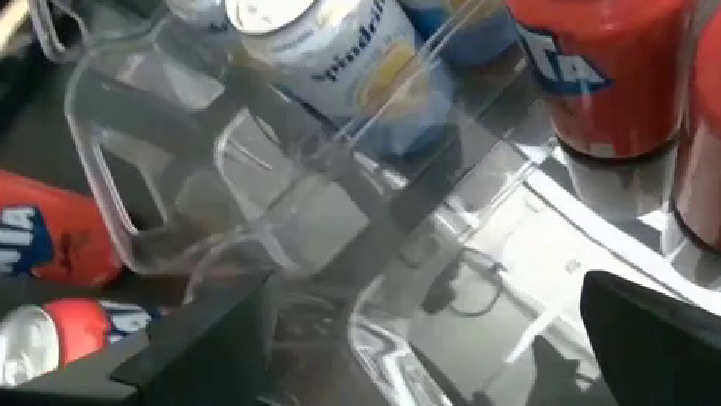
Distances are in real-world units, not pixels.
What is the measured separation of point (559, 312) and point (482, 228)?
0.187 feet

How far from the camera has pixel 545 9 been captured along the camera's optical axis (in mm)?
145

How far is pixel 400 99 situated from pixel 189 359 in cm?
18.4

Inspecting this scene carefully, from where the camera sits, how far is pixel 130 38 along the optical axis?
322 mm

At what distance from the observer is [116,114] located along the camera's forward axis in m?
0.31

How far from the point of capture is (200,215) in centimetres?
37.3

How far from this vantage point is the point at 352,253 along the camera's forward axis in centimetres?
29.6

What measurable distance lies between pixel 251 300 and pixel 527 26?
123 mm

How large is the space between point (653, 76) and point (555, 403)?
14.7 centimetres

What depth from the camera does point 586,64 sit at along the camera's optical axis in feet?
0.51

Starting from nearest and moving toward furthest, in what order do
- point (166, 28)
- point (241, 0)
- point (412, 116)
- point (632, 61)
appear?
point (632, 61) < point (241, 0) < point (412, 116) < point (166, 28)

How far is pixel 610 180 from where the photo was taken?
0.767 ft

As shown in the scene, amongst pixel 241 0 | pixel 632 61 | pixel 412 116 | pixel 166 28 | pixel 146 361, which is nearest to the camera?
pixel 146 361

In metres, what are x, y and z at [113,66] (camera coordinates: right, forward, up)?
(-0.157, 0.317, 0.087)

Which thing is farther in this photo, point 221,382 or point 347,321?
point 347,321

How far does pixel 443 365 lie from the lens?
0.25m

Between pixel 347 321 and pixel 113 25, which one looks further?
pixel 113 25

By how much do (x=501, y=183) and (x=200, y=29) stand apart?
181 mm

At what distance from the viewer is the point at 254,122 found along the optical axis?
372mm

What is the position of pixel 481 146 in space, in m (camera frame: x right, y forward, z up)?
(0.068, 0.274, 0.032)

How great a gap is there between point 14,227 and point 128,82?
11.5 centimetres

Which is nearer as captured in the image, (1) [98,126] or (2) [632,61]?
(2) [632,61]

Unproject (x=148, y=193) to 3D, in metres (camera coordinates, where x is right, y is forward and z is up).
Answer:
(-0.121, 0.287, 0.005)
